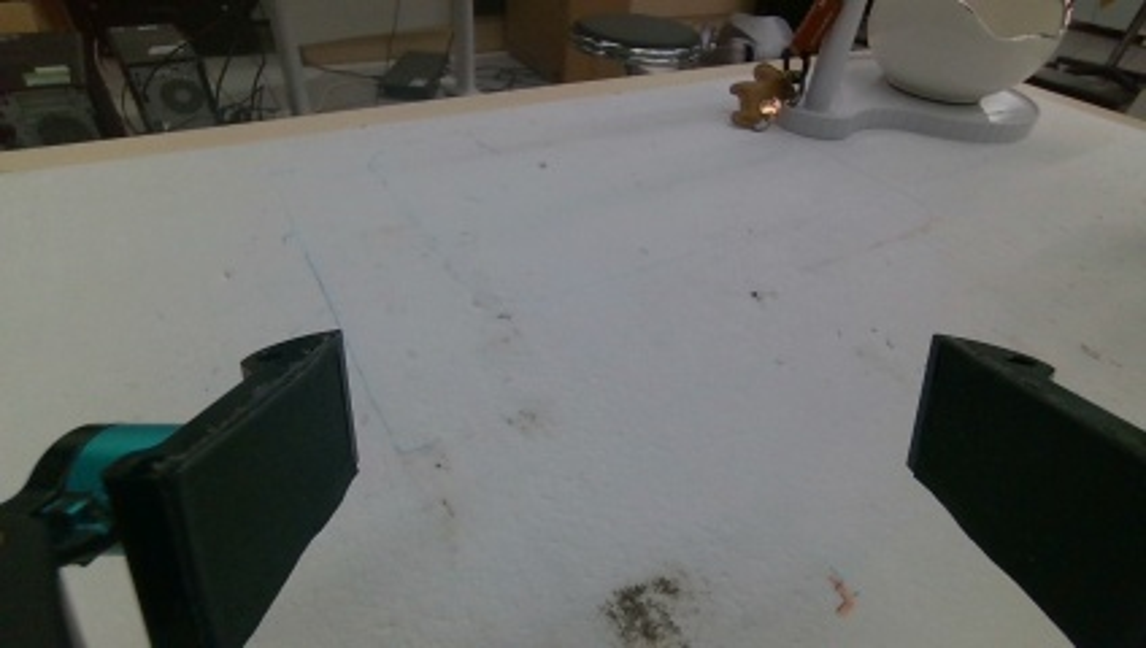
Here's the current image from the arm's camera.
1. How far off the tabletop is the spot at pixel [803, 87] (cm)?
It's 2.6 cm up.
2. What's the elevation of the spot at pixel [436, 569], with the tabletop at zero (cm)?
It's 0.0 cm up.
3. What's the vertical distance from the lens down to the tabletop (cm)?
It's 15.8 cm up.
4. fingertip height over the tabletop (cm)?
The tips are 8.0 cm up.
